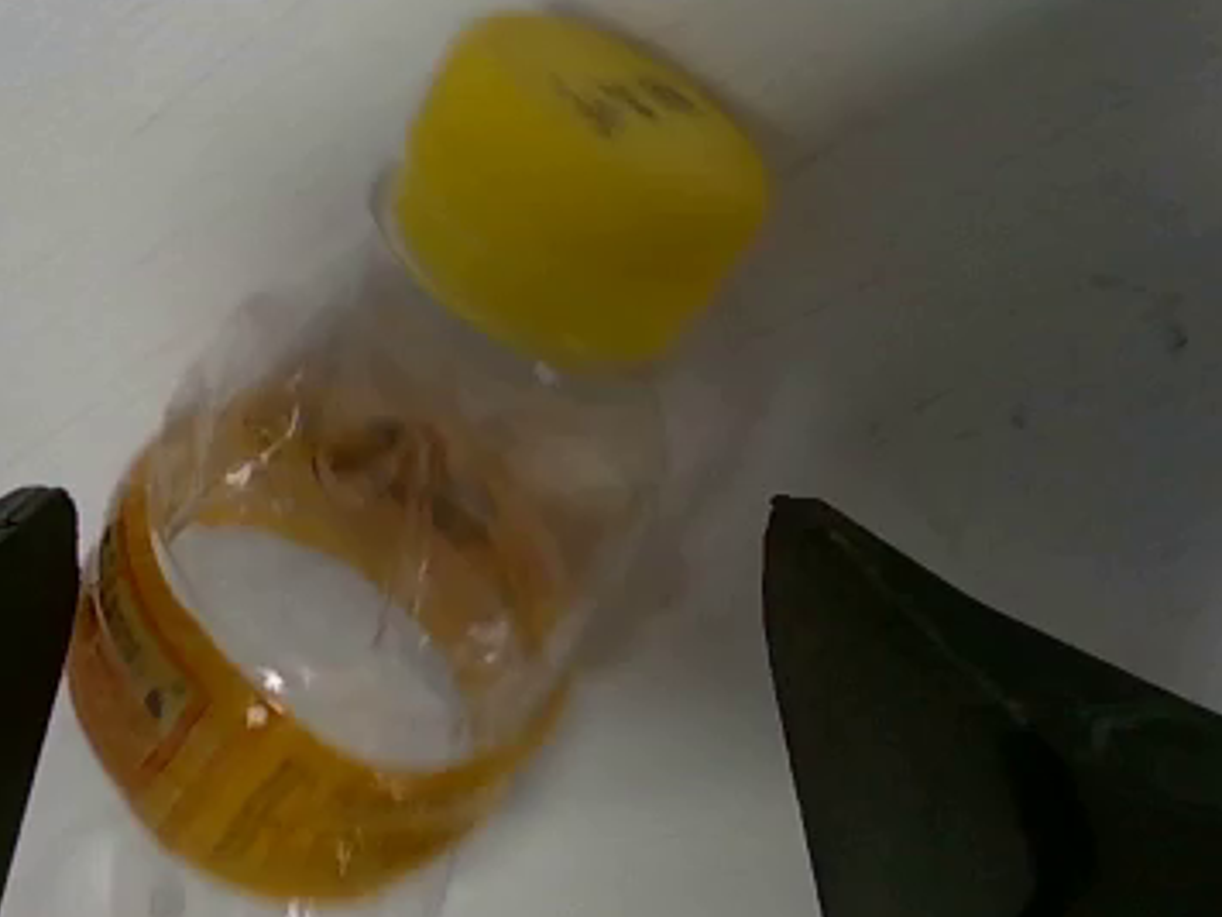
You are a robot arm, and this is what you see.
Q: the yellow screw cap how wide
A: 3.2 cm
